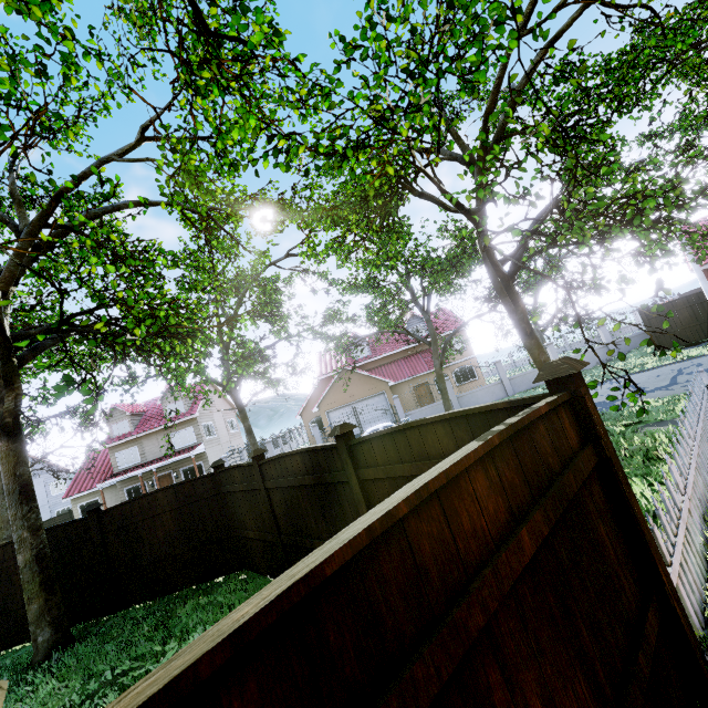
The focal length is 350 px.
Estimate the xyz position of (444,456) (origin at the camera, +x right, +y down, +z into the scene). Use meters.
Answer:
(0.91, 1.04, 3.59)

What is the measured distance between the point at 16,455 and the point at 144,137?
342 inches

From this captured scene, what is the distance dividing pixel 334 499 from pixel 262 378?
49.2ft

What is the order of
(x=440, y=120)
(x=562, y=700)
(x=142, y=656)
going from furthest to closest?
(x=142, y=656) > (x=440, y=120) > (x=562, y=700)

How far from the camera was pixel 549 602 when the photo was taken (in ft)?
5.54

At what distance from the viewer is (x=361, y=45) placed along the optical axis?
4.31 meters

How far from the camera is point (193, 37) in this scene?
5285 millimetres

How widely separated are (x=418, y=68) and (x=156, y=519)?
1038 cm

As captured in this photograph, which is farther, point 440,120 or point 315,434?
point 315,434

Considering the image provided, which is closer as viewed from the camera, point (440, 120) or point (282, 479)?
point (440, 120)

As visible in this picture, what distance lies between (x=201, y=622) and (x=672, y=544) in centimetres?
703

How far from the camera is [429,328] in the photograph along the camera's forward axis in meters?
22.2

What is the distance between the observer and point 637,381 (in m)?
14.9

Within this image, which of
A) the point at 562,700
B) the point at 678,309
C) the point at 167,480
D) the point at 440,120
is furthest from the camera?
the point at 167,480

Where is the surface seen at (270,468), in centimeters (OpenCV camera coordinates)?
(-153, 210, 648)

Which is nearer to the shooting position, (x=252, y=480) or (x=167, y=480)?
(x=252, y=480)

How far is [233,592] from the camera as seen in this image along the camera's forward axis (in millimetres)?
7211

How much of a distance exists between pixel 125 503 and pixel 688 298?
85.1 ft

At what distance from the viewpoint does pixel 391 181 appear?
1082cm

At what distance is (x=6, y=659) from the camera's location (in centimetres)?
763

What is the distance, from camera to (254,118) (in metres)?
4.38

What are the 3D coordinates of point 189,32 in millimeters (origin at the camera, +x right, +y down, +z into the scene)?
(-2373, -4642, 5113)

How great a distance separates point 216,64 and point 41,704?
957 centimetres
